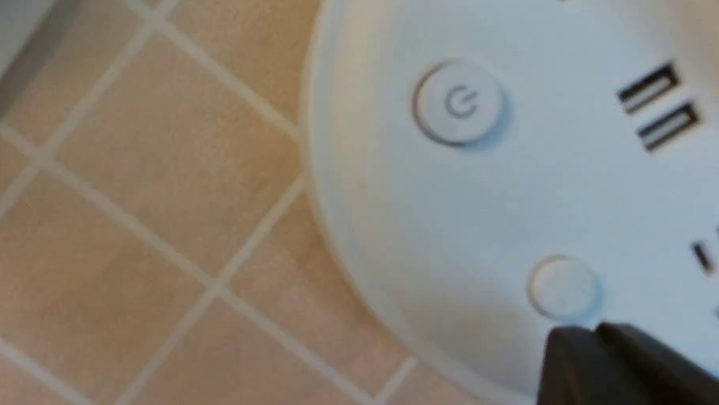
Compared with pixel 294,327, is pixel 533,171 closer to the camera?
yes
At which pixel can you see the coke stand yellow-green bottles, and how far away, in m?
I can't find the coke stand yellow-green bottles in this picture.
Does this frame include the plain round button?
yes
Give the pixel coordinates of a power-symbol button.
460,103
